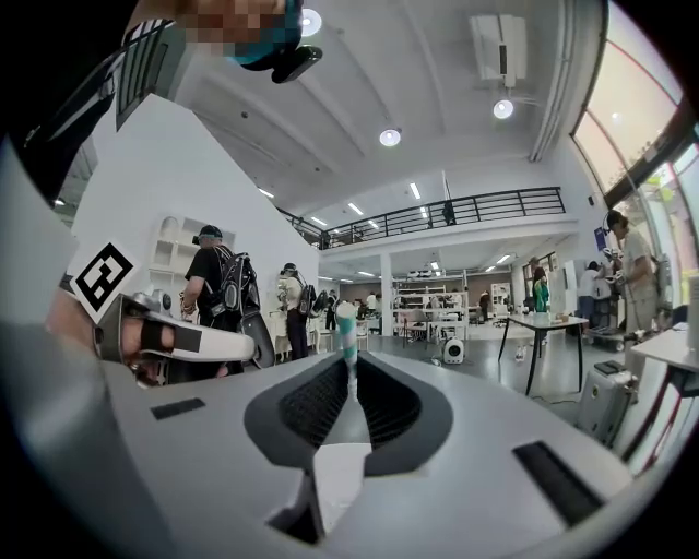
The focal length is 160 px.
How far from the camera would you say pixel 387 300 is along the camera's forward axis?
181.93 inches

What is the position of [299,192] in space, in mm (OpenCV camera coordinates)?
(-2592, -4112, 7548)

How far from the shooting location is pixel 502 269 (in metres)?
6.023

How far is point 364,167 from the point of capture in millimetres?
5656

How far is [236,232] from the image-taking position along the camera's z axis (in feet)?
6.815

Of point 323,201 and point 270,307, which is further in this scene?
point 323,201

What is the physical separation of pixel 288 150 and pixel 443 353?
7.581 meters

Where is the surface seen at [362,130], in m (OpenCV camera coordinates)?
(0.343, -4.776, 4.414)

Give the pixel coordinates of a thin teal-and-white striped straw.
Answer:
(347,333)

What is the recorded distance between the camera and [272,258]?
2651 mm

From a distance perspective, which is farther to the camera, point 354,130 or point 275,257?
point 354,130

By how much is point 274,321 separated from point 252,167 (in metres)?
6.908

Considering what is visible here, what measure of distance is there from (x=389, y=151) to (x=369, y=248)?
3661 millimetres

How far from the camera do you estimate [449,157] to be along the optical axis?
4093 mm

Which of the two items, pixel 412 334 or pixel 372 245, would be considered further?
pixel 372 245

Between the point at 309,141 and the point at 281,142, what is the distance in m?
1.038

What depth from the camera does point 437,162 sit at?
4328 mm

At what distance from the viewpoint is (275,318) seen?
2353mm
